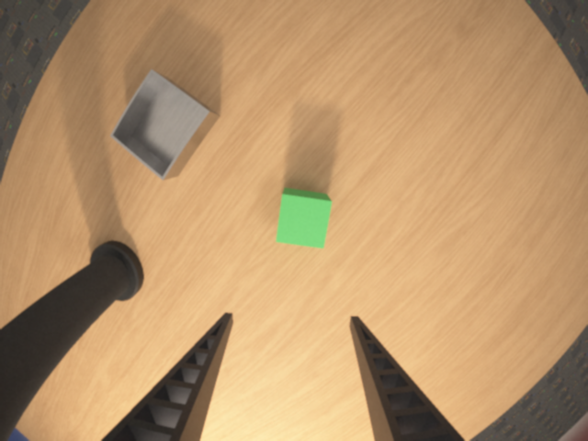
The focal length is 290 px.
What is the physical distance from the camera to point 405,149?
1.106 ft

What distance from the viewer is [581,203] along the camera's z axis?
1.141 feet

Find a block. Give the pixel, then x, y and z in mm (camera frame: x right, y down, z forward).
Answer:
(303, 218), at (10, -2, 306)

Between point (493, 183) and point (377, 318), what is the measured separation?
0.255 meters

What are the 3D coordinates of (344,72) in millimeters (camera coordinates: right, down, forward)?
(61, -176, 316)

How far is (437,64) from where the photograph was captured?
30.9 cm

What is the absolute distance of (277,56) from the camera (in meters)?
0.312

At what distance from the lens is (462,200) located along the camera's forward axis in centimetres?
35.1

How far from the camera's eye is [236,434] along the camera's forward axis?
0.464m

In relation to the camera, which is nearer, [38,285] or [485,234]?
[485,234]

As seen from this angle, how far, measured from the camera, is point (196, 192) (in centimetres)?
35.2

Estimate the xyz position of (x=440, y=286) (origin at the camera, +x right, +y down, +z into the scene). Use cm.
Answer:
(21.1, 9.5, 38.1)

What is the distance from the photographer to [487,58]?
30.2 centimetres

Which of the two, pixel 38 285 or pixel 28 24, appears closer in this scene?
pixel 38 285

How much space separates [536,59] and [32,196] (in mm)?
837

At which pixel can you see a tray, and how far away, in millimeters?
[163, 125], 329 millimeters

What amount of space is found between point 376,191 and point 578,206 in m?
0.404

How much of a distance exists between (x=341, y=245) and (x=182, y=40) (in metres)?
0.333

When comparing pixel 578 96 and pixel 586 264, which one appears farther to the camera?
pixel 586 264
